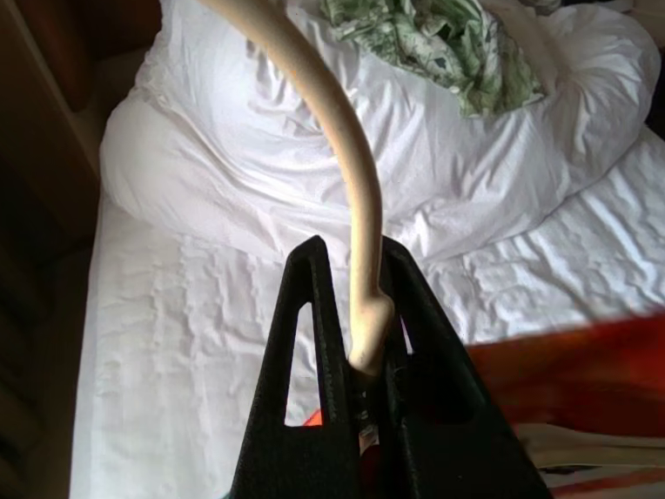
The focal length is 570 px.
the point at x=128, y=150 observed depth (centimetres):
115.8
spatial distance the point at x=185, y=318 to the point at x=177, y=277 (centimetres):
11.4
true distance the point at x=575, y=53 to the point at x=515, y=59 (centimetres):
29.0
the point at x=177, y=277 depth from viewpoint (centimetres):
108.5
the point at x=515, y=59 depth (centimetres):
95.6
